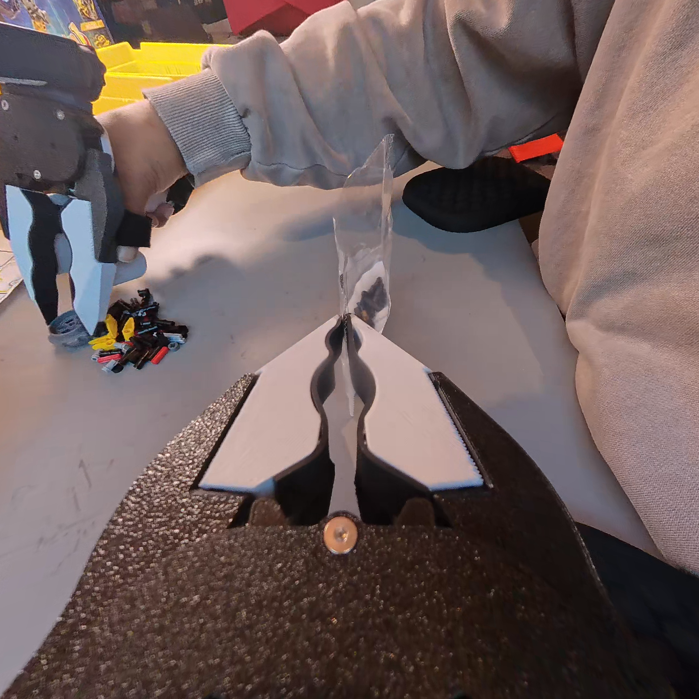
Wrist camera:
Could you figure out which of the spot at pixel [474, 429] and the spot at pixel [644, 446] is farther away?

The spot at pixel [644, 446].

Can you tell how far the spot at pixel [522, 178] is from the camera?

14.4 in, roughly.

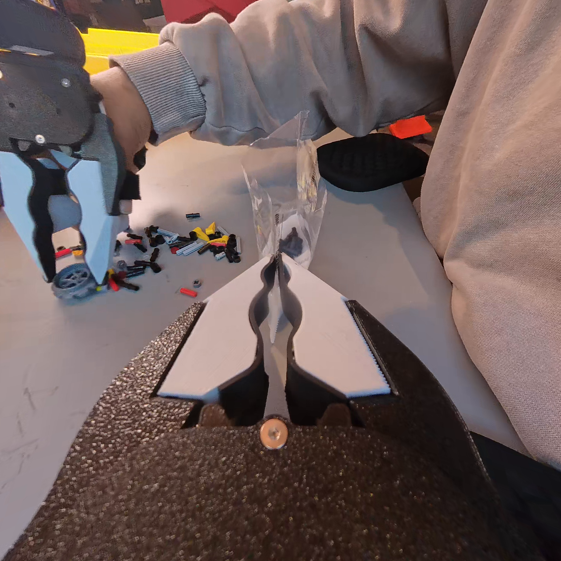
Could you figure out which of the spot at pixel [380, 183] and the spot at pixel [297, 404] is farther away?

The spot at pixel [380, 183].

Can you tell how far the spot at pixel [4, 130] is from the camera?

6.8 in, roughly.

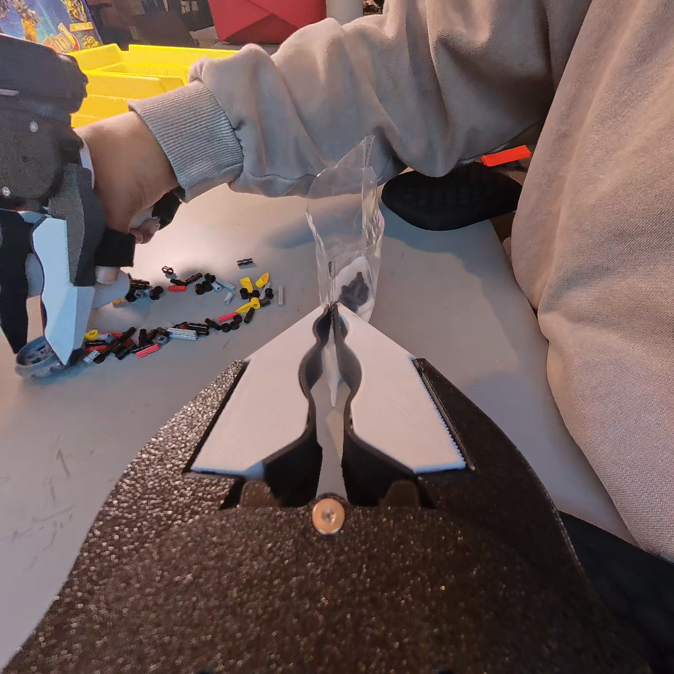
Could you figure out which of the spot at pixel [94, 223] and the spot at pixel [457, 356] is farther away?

The spot at pixel [457, 356].

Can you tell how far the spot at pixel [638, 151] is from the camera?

6.3 in, roughly.

